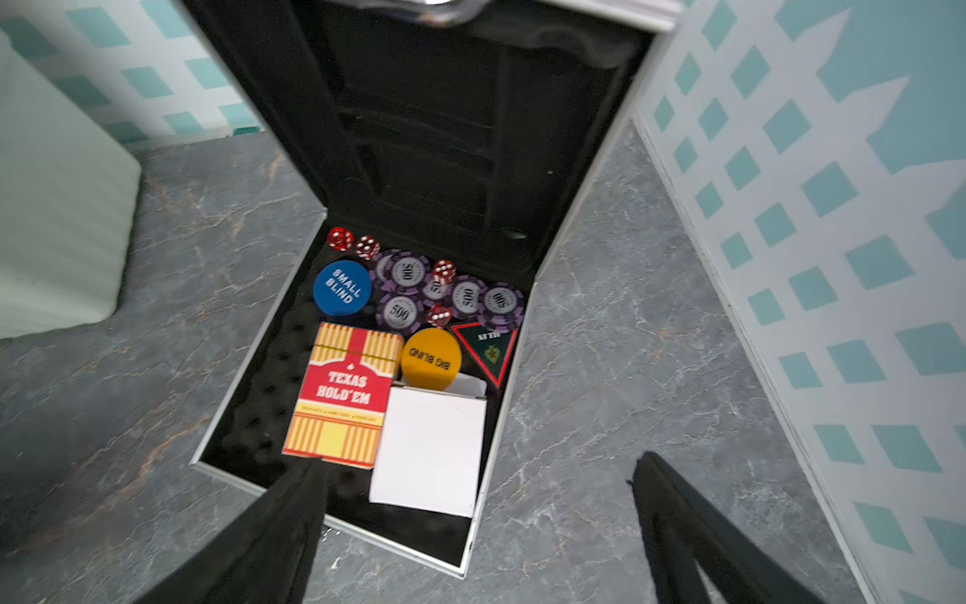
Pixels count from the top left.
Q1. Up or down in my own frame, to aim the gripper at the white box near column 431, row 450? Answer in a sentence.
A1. For pointing at the white box near column 431, row 450, the required vertical shift in the end effector's frame is down.

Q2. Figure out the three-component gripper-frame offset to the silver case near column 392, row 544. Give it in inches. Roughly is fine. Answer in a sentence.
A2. 2 in left, 6 in down and 3 in forward to get there.

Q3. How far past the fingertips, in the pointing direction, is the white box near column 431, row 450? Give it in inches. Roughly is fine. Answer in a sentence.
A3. The white box near column 431, row 450 is 4 in ahead.

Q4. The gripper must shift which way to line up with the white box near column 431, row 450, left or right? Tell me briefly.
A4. Confirmed: left.

